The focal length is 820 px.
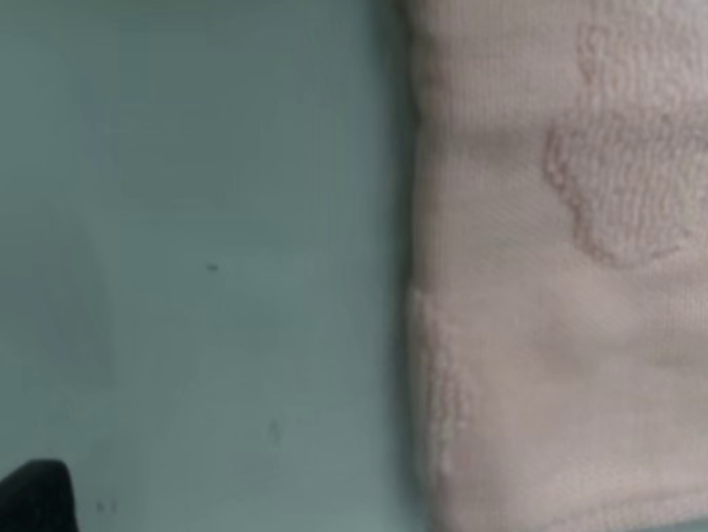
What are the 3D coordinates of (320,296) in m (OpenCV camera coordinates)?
(-0.006, 0.005, 0.147)

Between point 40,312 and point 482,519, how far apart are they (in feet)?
0.280

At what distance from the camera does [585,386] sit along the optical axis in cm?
15.0

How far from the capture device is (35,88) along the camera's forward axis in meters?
0.131

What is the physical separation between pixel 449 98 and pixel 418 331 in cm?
4.0

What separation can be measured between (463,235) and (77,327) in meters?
0.068

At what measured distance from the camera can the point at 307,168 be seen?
0.139 metres

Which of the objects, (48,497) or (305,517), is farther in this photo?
(305,517)

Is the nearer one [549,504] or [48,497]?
[48,497]

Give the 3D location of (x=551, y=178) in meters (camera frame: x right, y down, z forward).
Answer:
(0.033, -0.015, 0.137)

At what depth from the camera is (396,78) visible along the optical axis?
13.6 centimetres

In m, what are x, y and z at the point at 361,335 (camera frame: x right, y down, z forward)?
(0.001, 0.013, 0.150)

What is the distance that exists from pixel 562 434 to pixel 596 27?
0.072 m

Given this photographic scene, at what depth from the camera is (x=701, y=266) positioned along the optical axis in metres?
0.148

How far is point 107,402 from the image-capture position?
149mm

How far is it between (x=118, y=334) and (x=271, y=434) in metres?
0.033

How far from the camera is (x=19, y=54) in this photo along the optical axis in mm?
129

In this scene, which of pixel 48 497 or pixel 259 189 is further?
pixel 259 189

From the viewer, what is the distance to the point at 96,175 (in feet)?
0.447

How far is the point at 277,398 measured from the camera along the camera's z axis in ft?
0.500

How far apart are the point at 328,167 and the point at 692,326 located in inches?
2.88
